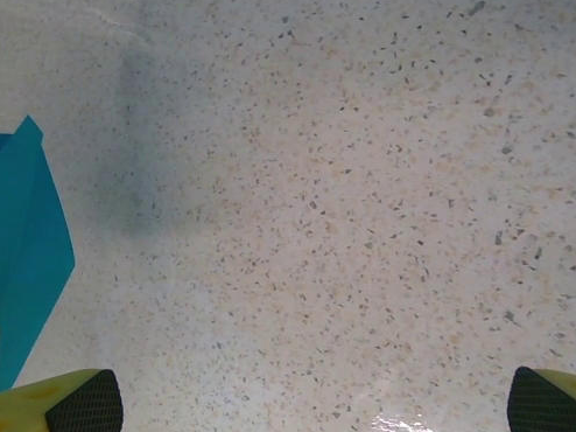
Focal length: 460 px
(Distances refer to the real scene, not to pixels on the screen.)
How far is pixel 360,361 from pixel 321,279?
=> Just about 2 inches.
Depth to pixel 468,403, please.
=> The depth is 8 inches.
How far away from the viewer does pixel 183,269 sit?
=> About 13 inches.
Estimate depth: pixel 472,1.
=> Looks like 7 inches.
